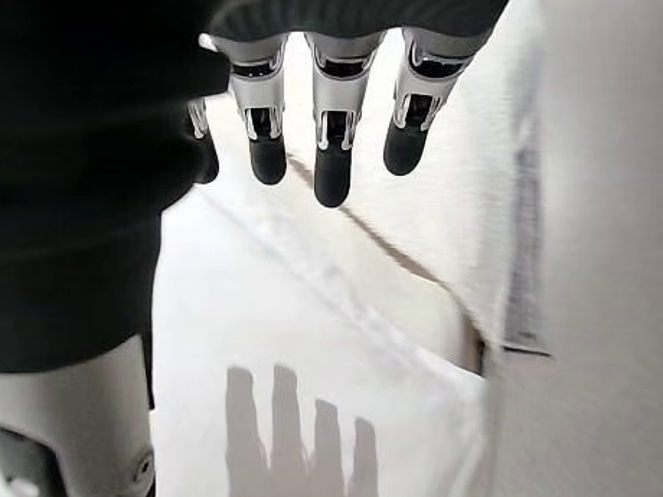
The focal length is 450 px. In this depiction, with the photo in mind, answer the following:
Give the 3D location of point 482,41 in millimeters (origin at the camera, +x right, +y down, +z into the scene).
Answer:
(32, -44, 109)

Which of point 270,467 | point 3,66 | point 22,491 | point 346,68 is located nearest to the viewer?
point 3,66

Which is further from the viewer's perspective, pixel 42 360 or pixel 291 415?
pixel 291 415

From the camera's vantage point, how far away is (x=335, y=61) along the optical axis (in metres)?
0.143

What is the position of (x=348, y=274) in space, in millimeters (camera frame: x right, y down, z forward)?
(11, 19, 324)

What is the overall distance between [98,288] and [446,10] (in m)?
0.075

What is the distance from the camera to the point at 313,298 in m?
0.310

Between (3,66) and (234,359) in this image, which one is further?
(234,359)

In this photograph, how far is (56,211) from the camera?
5.0cm

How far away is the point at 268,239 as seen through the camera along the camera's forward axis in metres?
0.329

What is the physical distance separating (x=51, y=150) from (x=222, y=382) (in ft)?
0.808

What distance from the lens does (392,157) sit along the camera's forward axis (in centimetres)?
18.5

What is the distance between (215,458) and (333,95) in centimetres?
20.6

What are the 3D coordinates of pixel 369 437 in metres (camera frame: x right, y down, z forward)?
(0.023, 0.113, 0.268)

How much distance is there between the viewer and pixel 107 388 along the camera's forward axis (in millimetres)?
65

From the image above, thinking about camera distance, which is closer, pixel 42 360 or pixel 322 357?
pixel 42 360

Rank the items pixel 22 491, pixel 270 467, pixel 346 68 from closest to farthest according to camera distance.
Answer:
pixel 22 491
pixel 346 68
pixel 270 467

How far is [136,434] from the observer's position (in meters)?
0.073

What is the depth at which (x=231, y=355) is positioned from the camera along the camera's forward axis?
281mm

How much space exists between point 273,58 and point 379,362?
208mm

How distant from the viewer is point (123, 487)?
0.072m

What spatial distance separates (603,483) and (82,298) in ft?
0.946

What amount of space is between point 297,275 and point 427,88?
190mm
